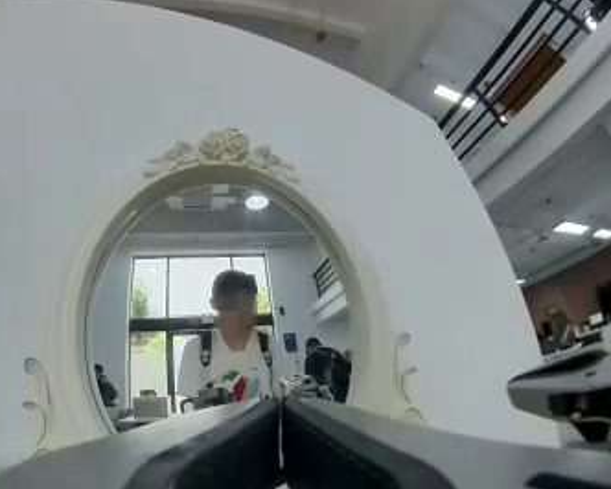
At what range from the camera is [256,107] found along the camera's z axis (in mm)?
675

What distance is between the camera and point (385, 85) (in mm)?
4188

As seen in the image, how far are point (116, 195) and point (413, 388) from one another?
626mm

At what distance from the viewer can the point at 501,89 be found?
8.341 feet

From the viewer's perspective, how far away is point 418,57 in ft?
12.20

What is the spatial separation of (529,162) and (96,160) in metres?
3.04

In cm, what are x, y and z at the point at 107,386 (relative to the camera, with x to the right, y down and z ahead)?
(-29.2, 21.2, 32.2)

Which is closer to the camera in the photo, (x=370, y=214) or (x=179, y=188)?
(x=179, y=188)

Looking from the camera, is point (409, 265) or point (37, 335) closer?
point (37, 335)

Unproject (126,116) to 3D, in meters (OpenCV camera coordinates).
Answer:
(-0.390, -0.292, 0.514)

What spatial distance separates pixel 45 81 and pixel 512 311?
145.4 centimetres

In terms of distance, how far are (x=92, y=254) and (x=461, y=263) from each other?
2.672 feet

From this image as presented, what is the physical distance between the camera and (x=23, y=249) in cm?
32.5

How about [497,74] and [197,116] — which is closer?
[197,116]

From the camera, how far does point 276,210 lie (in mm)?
575

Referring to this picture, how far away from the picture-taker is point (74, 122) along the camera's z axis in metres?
0.47

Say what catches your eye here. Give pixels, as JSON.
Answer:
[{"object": "mirror", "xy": [218, 320]}]

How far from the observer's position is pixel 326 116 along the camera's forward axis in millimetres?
772
